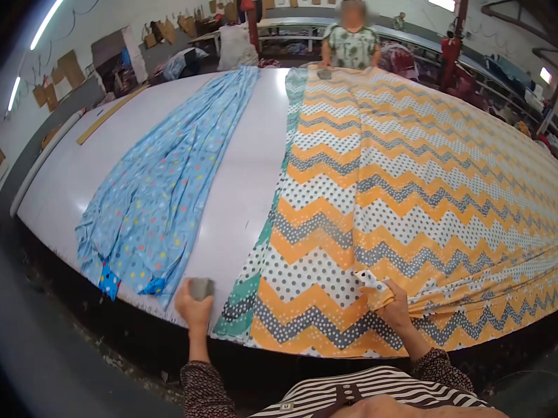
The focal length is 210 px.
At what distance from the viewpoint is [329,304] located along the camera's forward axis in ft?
1.661

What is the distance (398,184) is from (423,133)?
0.480 m

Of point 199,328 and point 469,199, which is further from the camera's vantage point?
point 469,199

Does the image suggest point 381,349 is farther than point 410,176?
No

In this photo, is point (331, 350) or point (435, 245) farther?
point (435, 245)

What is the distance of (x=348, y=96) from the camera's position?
1100 mm

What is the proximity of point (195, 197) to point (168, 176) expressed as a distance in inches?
9.12

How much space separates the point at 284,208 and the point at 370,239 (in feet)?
0.926

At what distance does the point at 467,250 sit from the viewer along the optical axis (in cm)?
52.0

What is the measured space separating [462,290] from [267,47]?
5.593 m

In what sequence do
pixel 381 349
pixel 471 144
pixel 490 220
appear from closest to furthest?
pixel 381 349 → pixel 490 220 → pixel 471 144

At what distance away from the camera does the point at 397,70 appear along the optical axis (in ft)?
7.493

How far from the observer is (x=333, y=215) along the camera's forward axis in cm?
66.0

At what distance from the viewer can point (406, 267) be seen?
50.5cm

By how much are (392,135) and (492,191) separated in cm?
61.4

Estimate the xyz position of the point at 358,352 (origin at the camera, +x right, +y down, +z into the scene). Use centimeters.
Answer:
(19.2, 36.0, 42.0)

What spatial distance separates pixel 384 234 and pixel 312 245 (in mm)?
224

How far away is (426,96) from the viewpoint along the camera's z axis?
1.042 metres

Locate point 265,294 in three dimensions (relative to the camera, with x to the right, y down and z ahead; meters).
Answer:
(-0.040, 0.228, 0.540)

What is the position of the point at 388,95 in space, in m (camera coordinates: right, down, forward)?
(0.644, -0.701, 1.043)

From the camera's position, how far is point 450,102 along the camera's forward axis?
1.049 m

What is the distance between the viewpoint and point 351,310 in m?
0.494

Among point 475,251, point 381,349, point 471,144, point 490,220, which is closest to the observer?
point 381,349
